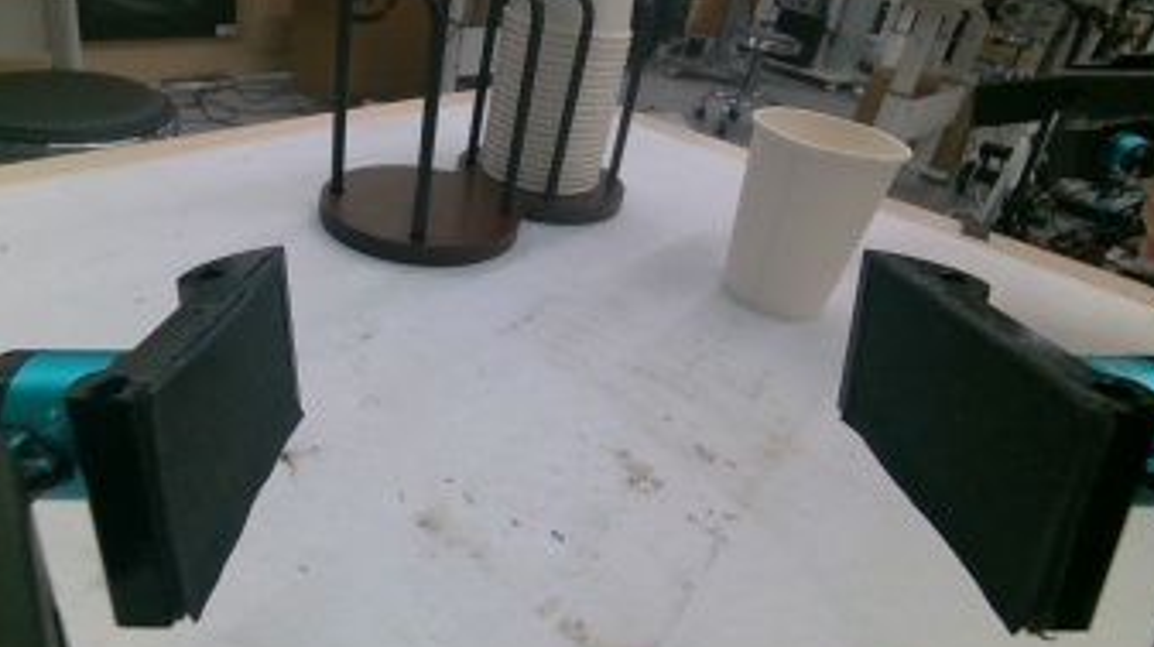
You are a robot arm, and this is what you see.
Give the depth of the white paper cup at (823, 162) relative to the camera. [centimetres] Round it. I'd estimate 33 cm.
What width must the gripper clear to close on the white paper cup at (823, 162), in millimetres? That'd be about 57 mm.
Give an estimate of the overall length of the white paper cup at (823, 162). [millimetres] That's around 107 mm.
